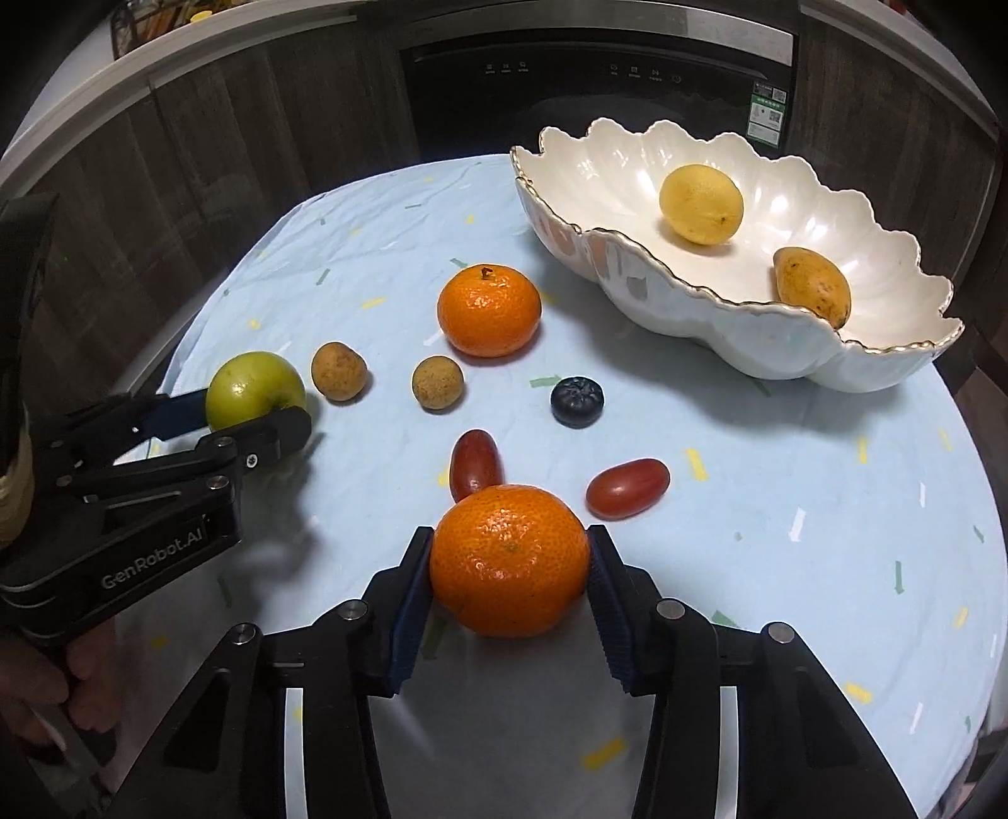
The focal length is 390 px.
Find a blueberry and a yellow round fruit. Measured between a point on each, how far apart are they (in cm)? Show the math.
Blueberry: at (577, 402), depth ~ 14.7 cm
Yellow round fruit: at (701, 203), depth ~ 17.6 cm
Gap across the image ~ 14.8 cm
Depth gap = 17.6 - 14.7 = 2.9 cm
Straight-line distance = sqrt(gap across the image**2 + depth gap**2) = sqrt(14.8**2 + 2.9**2) = 15.1 cm
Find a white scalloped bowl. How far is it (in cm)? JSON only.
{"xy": [788, 344], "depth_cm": 9.8}
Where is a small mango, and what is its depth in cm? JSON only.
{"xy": [813, 285], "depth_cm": 14.3}
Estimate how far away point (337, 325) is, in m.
0.202
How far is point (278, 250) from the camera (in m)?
0.271
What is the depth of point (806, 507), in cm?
12.0
